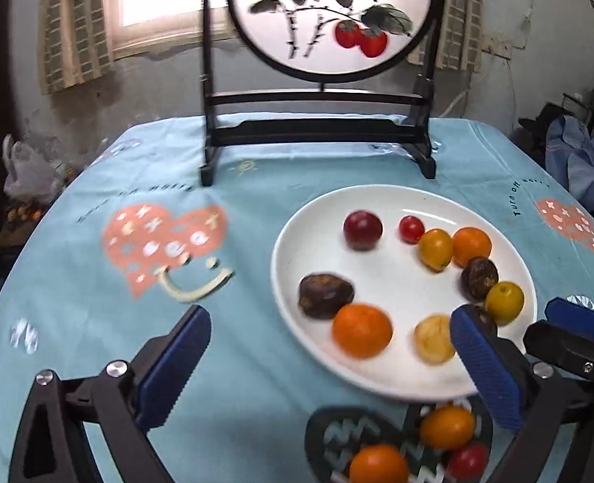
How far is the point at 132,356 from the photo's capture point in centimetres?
21.2

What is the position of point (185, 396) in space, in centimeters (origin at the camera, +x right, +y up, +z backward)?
(-8.7, -11.8, -19.4)

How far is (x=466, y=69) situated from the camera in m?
0.759

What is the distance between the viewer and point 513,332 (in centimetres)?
20.5

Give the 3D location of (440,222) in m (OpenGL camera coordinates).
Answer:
(0.172, 0.022, -0.328)

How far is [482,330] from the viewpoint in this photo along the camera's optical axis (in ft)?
0.280

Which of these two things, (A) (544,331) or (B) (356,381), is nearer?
(A) (544,331)

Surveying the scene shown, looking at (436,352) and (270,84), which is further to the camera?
(270,84)

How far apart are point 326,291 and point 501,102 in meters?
1.277

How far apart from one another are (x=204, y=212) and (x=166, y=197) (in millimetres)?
71

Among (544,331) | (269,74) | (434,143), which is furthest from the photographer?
(269,74)

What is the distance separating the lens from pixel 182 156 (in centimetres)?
46.8

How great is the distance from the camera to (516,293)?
0.672 feet

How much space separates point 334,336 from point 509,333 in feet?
0.529

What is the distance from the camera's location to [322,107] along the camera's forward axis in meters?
0.985

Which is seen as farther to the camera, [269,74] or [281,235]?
[269,74]

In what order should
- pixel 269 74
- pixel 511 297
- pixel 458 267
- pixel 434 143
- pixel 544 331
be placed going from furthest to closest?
pixel 269 74, pixel 434 143, pixel 458 267, pixel 511 297, pixel 544 331

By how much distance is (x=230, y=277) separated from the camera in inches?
11.11

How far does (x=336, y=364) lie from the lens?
183 millimetres

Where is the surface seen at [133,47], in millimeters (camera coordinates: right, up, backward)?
(-619, 674, -790)

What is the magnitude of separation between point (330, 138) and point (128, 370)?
44.1 cm

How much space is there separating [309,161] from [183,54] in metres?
0.782

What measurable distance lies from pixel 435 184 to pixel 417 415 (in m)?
0.346
